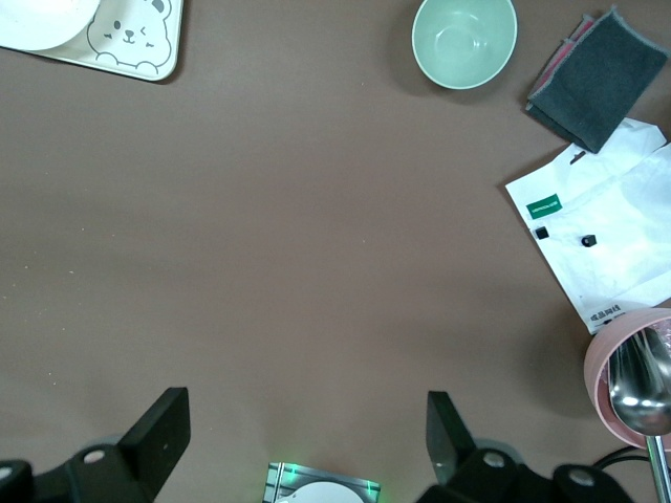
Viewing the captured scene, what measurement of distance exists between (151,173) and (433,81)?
409 mm

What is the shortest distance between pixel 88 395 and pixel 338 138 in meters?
0.599

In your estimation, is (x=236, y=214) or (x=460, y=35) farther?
(x=236, y=214)

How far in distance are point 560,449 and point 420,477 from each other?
232mm

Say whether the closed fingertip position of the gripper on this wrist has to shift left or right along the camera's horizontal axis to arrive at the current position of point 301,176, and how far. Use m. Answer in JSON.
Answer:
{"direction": "left", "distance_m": 0.041}

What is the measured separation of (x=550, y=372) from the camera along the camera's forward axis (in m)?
0.622

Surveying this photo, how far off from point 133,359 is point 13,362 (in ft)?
0.697

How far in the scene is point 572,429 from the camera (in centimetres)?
64.3

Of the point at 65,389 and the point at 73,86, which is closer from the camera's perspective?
the point at 73,86

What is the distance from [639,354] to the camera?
0.553m

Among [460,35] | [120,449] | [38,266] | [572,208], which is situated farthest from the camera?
[38,266]

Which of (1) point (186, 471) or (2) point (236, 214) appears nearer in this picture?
(2) point (236, 214)

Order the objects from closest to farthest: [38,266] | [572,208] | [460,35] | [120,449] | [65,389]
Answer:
[120,449]
[460,35]
[572,208]
[38,266]
[65,389]

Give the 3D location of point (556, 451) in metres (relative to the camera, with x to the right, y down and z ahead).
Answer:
(0.355, 0.323, 0.656)

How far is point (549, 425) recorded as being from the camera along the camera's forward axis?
64.5 centimetres

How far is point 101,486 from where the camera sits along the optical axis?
9.4cm

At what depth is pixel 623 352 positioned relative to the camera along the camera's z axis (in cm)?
55.8

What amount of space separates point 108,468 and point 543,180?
574 mm

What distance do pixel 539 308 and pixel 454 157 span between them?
25.8 cm

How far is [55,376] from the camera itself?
2.234 feet

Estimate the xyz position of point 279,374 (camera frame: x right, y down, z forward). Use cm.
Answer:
(-9.5, 19.6, 65.4)

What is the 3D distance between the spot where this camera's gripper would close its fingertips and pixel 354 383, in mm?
508

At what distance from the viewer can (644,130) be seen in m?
0.526

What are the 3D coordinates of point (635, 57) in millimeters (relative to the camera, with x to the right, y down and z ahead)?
(369, -244, 499)

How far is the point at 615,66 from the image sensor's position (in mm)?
500

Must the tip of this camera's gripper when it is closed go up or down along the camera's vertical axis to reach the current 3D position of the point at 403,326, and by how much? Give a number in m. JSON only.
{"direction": "down", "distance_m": 0.052}

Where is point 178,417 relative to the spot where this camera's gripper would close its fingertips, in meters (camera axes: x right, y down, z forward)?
(-0.045, -0.002, -0.023)
